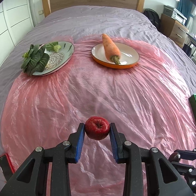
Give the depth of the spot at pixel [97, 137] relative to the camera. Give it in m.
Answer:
0.101
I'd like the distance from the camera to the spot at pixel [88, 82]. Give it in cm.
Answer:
22.8
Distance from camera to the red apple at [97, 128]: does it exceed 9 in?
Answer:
No.
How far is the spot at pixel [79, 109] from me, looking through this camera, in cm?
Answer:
19.4
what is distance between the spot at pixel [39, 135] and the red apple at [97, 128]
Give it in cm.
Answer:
14.1
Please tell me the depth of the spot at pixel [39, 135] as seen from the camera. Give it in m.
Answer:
0.156
